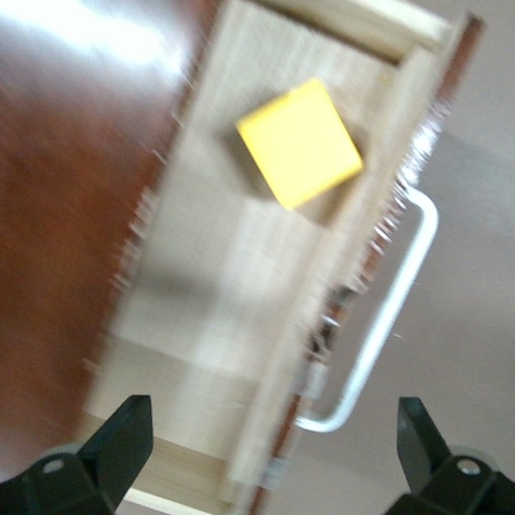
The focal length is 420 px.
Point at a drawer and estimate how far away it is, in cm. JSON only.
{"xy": [239, 274], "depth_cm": 29.0}
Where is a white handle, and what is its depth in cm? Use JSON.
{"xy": [404, 280], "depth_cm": 27.8}
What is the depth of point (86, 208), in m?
0.188
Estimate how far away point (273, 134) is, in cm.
22.4
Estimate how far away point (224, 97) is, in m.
0.266
